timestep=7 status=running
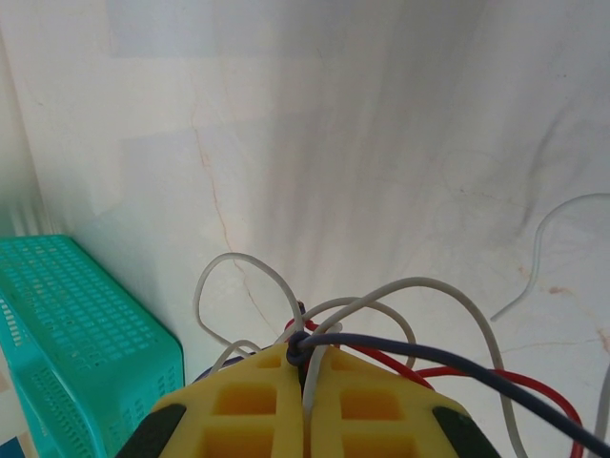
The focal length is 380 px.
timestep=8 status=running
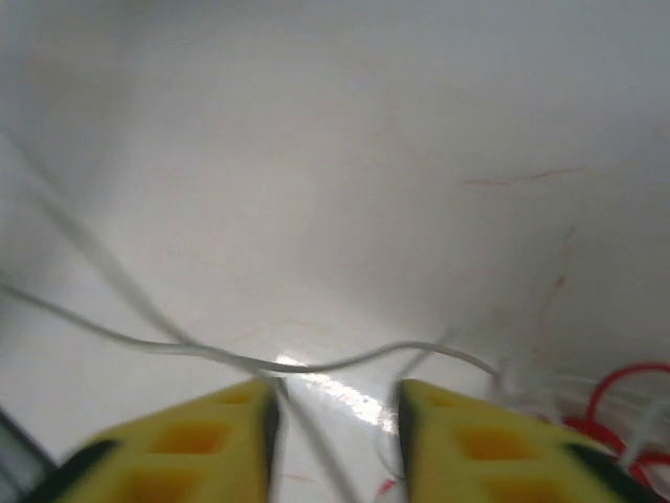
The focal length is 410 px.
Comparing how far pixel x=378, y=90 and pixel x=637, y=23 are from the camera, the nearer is pixel x=637, y=23.
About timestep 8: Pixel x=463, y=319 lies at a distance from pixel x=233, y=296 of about 101 millimetres.
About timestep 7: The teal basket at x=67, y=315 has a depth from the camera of 363 millimetres.
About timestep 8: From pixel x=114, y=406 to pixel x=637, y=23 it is 279 millimetres.
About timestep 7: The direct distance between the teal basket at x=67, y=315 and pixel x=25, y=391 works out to 284 millimetres.
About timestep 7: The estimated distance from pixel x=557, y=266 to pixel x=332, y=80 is 121 millimetres.
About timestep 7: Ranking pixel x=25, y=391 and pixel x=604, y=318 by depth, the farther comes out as pixel x=25, y=391.
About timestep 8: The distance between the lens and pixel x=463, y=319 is 141 millimetres.
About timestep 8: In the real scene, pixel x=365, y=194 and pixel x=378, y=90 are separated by 40 millimetres, point to point.
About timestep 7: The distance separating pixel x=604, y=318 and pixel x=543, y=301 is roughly 19 millimetres.
